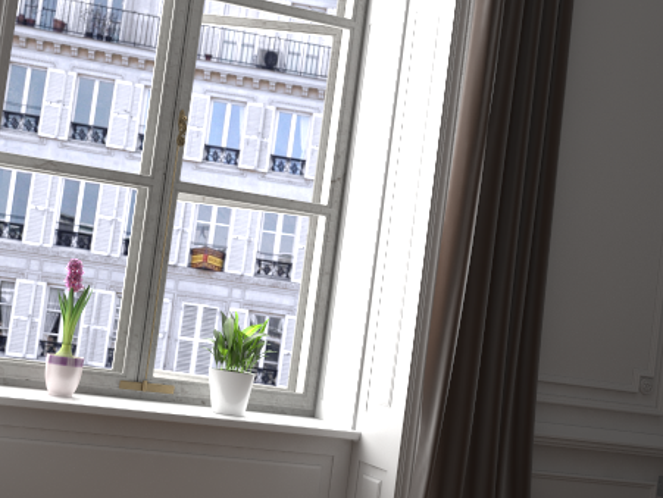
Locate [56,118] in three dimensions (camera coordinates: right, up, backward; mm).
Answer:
(-1602, 763, -7464)

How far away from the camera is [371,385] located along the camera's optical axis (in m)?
4.66

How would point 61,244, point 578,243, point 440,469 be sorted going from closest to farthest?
point 440,469 → point 578,243 → point 61,244

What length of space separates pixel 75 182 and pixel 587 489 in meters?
3.88

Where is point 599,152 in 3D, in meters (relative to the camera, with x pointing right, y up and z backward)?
(0.95, 0.35, -4.74)

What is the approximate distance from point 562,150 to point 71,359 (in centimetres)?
187

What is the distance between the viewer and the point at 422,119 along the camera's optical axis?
4.58 metres

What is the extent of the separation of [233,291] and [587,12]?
3.62 meters

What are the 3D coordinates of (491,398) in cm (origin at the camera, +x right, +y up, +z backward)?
(53, -49, -436)

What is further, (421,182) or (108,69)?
(108,69)

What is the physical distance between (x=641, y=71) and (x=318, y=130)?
11.0 ft

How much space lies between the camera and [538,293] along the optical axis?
447cm

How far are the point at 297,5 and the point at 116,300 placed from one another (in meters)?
2.11

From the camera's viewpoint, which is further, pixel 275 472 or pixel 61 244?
pixel 61 244

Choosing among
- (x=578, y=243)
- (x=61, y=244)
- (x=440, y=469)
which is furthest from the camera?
(x=61, y=244)

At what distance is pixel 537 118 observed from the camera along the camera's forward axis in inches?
176

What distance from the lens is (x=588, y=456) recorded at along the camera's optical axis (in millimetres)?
4729

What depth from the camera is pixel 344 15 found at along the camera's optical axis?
519 centimetres

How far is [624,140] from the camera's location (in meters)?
4.78

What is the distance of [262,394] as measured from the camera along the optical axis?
4.91 meters

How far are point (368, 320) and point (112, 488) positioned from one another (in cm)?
110

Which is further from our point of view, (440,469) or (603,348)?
(603,348)

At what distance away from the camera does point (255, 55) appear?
7.86 m
